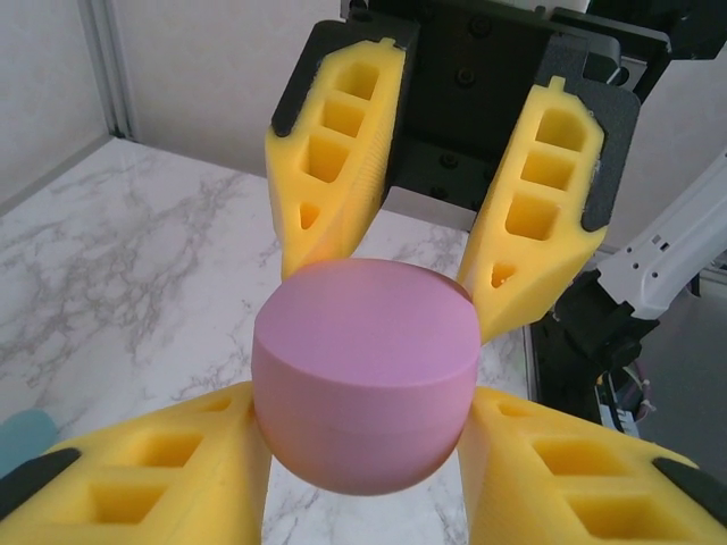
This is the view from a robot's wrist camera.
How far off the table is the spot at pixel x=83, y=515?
0.361 m.
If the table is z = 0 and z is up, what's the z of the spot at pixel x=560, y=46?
0.396 m.
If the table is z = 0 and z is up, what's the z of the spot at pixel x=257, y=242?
0.000 m.
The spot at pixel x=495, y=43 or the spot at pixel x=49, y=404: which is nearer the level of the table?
The spot at pixel x=49, y=404.
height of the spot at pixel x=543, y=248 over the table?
0.368 m.
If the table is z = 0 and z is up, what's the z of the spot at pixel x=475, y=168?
0.349 m.
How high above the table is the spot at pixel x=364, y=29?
0.388 m.
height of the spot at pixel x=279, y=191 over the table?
0.362 m.
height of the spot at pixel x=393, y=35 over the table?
0.388 m.
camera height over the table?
0.421 m.
